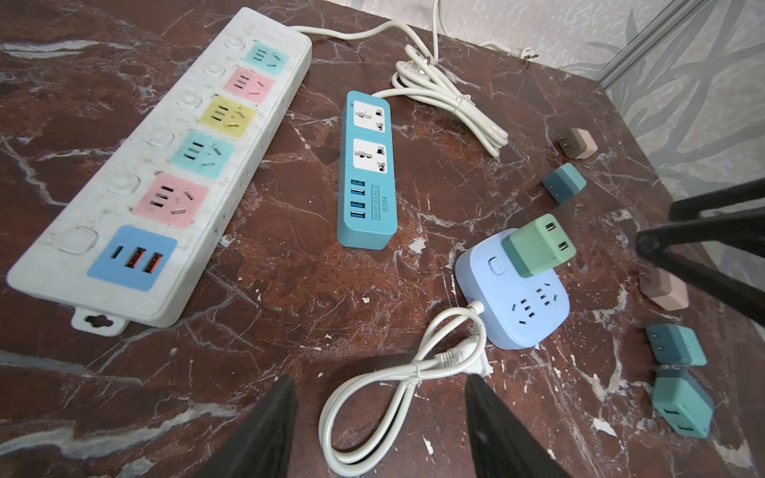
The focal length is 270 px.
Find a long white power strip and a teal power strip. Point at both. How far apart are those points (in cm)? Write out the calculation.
Long white power strip: pixel (157, 173), depth: about 19.2 cm
Teal power strip: pixel (366, 173), depth: about 25.2 cm
Difference across the image: about 14.7 cm
Depth difference = 25.2 - 19.2 = 6.0 cm
Distance = sqrt(difference across the image^2 + depth difference^2) = sqrt(14.7^2 + 6.0^2) = 15.9 cm
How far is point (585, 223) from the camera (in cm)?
38.4
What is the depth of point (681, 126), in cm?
53.5
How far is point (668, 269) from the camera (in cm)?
15.7
